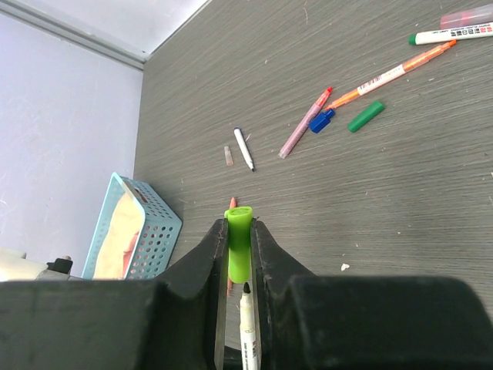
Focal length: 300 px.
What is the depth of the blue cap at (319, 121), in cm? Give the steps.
Real size ≈ 3.4 cm
Endpoints: (311, 130), (333, 109)
Apparent size = √((333 − 311)² + (130 − 109)²) = 30 px
Distance = focal length × real size ÷ apparent size = 300 × 3.4 ÷ 30 = 34.0 cm
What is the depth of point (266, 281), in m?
0.073
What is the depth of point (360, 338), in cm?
3.0
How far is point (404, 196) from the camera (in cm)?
28.8
